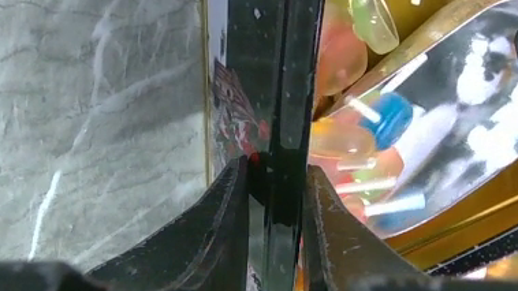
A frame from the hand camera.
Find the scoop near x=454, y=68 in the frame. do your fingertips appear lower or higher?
lower
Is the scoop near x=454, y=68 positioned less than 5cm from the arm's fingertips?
no
